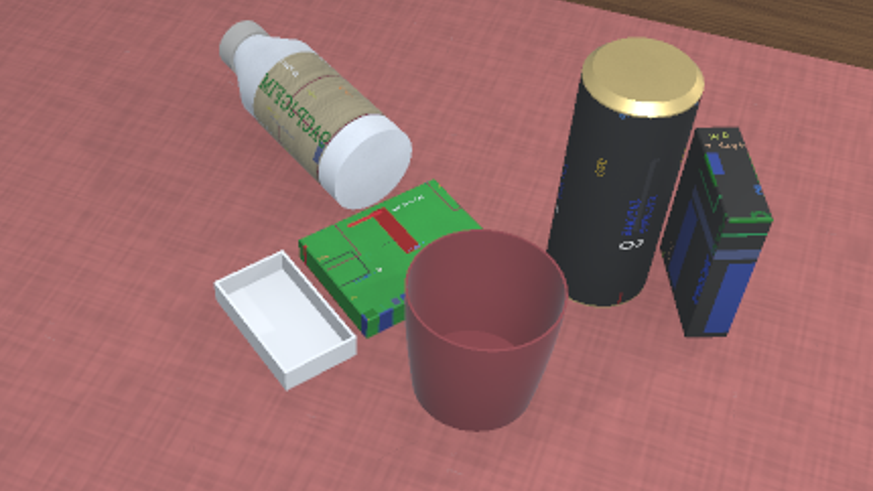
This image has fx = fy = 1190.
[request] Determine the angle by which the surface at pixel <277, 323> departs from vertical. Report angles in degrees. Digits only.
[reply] 90
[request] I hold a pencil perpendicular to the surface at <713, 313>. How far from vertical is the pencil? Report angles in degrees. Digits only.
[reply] 90
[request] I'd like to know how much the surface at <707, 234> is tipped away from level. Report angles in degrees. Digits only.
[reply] 90
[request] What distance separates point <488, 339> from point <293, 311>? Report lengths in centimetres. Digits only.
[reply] 10
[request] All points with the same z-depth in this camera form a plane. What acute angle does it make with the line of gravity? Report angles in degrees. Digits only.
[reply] 47
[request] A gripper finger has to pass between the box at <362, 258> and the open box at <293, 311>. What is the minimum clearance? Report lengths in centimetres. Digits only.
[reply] 1
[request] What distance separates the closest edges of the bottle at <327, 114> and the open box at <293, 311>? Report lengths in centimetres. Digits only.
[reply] 4
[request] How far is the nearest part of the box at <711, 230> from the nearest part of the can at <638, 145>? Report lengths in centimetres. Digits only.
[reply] 1
